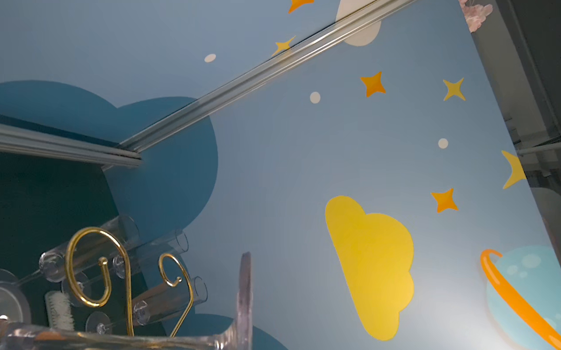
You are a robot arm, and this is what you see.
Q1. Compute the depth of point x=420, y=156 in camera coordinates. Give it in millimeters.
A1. 762

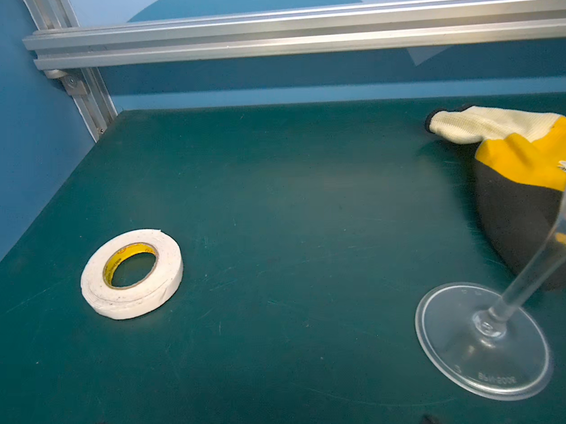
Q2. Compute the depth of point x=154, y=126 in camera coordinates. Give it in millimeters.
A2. 390

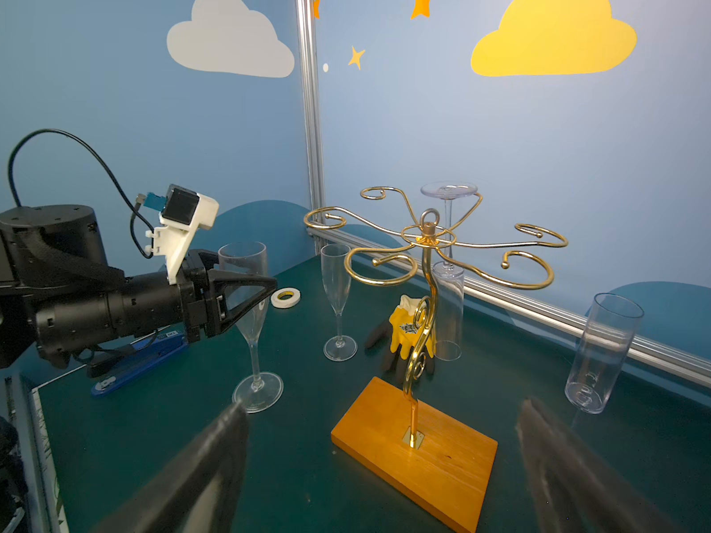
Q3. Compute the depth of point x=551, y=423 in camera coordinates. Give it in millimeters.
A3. 78

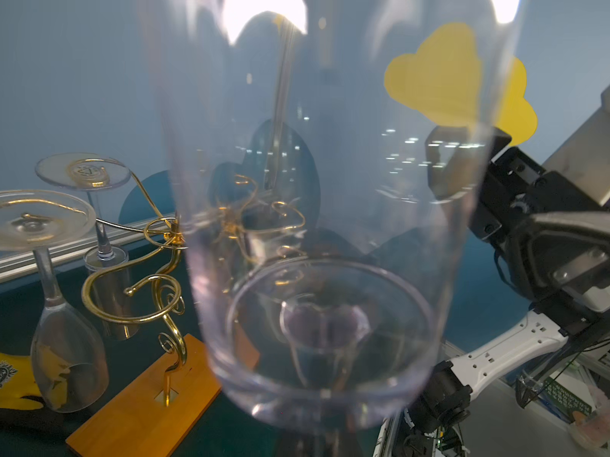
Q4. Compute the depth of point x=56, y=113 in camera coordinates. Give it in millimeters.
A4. 465

